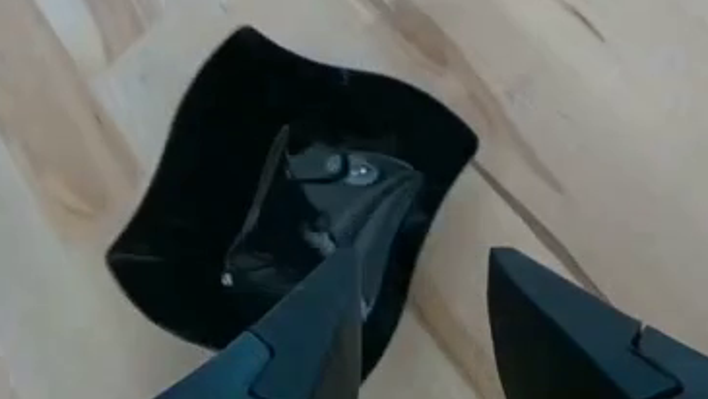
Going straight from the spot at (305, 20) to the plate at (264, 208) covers 7.2 centimeters.
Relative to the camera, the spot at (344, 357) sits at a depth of 8.2 centimeters.
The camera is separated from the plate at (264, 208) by 19.7 centimeters.
